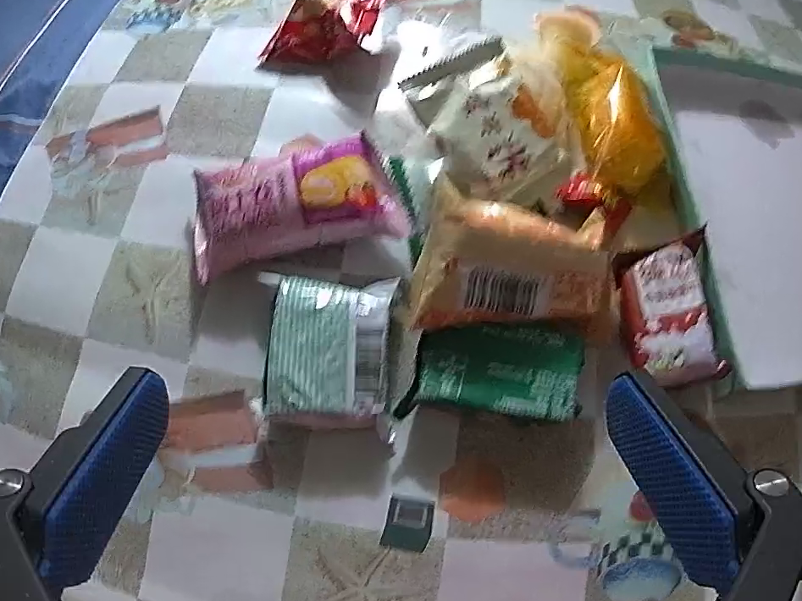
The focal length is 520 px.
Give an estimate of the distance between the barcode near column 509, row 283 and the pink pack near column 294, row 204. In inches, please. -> 4
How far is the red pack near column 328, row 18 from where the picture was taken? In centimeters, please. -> 31
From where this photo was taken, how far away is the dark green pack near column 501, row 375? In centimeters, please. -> 21
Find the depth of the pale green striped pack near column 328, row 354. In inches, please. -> 9
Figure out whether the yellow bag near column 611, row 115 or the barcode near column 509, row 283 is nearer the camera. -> barcode
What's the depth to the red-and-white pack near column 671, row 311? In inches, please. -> 9
